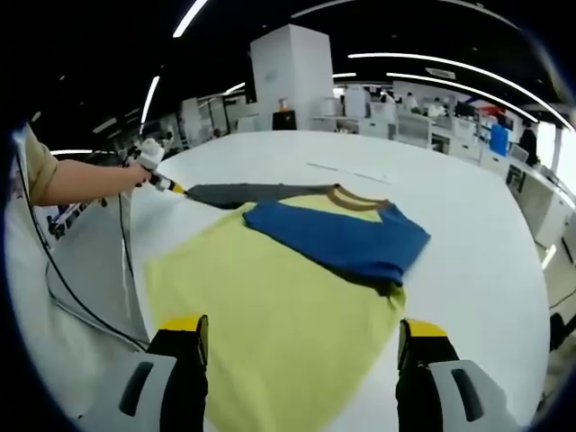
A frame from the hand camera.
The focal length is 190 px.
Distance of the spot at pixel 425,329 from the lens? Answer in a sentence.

The camera is 7.9 cm from the spot at pixel 425,329.

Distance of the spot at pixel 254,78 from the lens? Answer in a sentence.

The camera is 259.3 cm from the spot at pixel 254,78.

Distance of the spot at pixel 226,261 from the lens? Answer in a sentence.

The camera is 27.3 cm from the spot at pixel 226,261.

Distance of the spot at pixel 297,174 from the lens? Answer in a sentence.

The camera is 52.4 cm from the spot at pixel 297,174.

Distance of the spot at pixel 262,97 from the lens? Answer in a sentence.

The camera is 271.5 cm from the spot at pixel 262,97.

